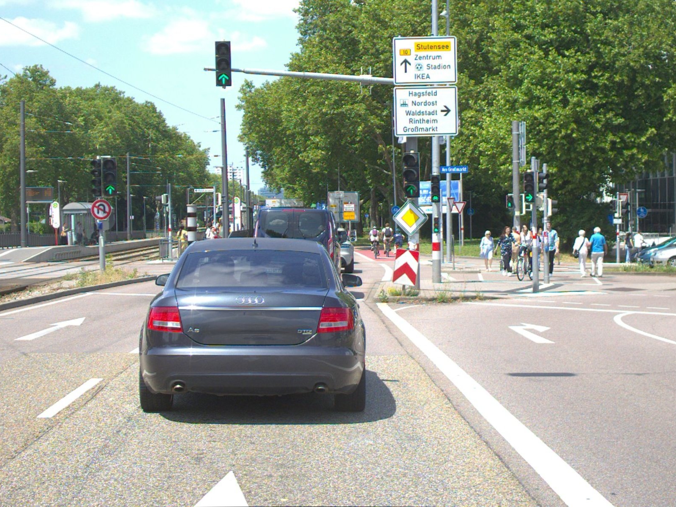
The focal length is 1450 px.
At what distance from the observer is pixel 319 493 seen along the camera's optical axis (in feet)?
27.3

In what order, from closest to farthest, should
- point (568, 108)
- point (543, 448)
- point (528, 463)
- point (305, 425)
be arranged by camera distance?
point (528, 463), point (543, 448), point (305, 425), point (568, 108)

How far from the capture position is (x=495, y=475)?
351 inches

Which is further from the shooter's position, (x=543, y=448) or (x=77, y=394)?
(x=77, y=394)

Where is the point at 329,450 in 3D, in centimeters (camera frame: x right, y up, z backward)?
(-6, -136, -1003)

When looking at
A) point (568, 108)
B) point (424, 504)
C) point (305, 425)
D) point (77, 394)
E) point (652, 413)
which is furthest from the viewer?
point (568, 108)

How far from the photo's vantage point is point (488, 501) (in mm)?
8213

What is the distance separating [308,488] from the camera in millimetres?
8490

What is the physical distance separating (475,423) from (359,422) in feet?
2.97

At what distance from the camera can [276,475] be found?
8850 millimetres

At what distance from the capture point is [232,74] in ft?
118

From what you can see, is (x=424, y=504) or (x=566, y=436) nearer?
(x=424, y=504)

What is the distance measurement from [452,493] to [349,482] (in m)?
0.63

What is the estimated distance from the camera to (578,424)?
1138 cm

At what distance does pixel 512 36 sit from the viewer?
77.7 metres

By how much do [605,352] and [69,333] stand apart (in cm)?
745

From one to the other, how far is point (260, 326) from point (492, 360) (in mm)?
6471

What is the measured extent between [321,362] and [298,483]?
6.87ft

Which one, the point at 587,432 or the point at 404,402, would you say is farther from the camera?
the point at 404,402

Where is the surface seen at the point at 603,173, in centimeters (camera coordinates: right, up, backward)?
(1459, 439, -7965)

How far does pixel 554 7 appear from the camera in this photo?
7572 centimetres

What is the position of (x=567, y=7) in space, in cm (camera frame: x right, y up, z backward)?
(1194, 1273, -7557)

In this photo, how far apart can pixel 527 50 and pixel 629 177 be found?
8602 millimetres
